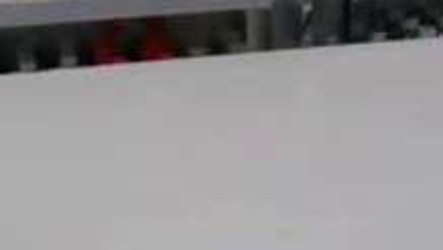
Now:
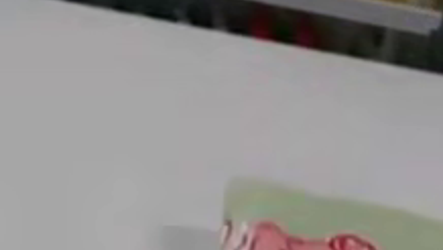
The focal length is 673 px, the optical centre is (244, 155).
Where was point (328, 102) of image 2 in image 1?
[77, 127]
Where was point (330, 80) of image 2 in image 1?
[86, 100]
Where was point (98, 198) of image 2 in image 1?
out of view
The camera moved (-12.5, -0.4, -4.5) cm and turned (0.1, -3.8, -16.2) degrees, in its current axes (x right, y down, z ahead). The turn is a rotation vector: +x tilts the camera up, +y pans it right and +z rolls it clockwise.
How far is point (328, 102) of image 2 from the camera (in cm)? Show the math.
Same point in image 1: (77, 127)
Lens distortion: small
Without the rotation = (77, 127) rotated by (-0.1, 3.8, 16.2) degrees = (137, 90)
Disparity in x = 137 - 328 = -191 px
Pixels from centre = 137 - 244 = -107 px
Depth = (focal length * move right - pixels from centre * move ahead) / disparity = (673 * (-12.5) - (-107) * (-4.5)) / (-191) = (-8412.5 - 481.5) / (-191) = -8894 / (-191) = 46.6 cm
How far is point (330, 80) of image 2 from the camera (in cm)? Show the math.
Same point in image 1: (86, 100)
Lens distortion: small
Without the rotation = (86, 100) rotated by (-0.1, 3.8, 16.2) degrees = (153, 67)
Disparity in x = 153 - 330 = -177 px
Pixels from centre = 153 - 244 = -91 px
Depth = (focal length * move right - pixels from centre * move ahead) / disparity = (673 * (-12.5) - (-91) * (-4.5)) / (-177) = (-8412.5 - 409.5) / (-177) = -8822 / (-177) = 49.8 cm
